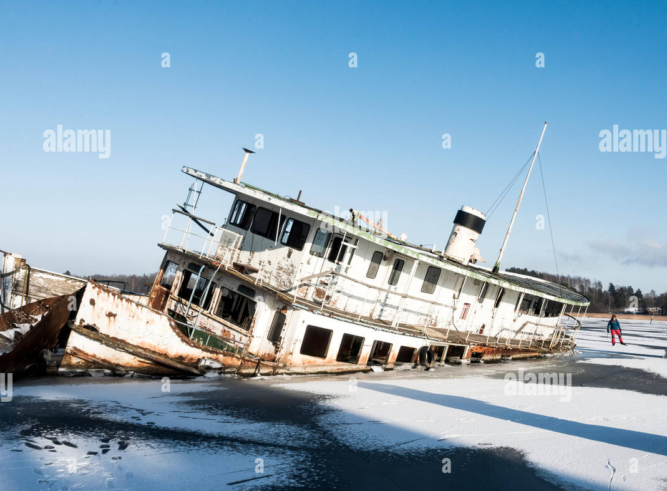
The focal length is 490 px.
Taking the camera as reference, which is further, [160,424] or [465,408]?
[465,408]

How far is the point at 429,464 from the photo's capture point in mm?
6861

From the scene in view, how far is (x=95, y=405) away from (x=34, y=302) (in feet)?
19.6

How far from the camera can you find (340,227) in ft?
47.0

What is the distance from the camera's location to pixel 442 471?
659 cm

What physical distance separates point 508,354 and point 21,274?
1849 centimetres

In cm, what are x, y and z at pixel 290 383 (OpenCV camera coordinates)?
(-114, 368, 1301)

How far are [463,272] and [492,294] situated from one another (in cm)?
449

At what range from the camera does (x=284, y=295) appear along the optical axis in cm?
1400

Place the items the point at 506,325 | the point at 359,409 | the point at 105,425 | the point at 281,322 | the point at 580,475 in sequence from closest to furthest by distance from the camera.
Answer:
the point at 580,475 → the point at 105,425 → the point at 359,409 → the point at 281,322 → the point at 506,325

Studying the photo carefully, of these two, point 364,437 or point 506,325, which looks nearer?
point 364,437

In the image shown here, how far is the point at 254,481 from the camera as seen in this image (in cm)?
592

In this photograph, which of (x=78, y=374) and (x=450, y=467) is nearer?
(x=450, y=467)

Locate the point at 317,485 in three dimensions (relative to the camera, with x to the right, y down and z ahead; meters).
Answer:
(-0.19, 2.92, 5.90)

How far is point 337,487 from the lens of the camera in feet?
19.3

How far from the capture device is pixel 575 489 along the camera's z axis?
236 inches

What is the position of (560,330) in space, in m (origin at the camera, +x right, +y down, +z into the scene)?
(11.99, 4.48, 25.15)

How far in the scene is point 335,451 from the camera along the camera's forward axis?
7.30 meters

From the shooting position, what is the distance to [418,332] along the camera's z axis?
16.6 meters

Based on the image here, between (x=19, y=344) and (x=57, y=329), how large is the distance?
0.81 m

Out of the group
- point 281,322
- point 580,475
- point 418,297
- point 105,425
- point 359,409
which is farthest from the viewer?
point 418,297

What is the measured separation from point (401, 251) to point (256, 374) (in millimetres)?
5743

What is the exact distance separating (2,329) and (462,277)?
51.4 ft
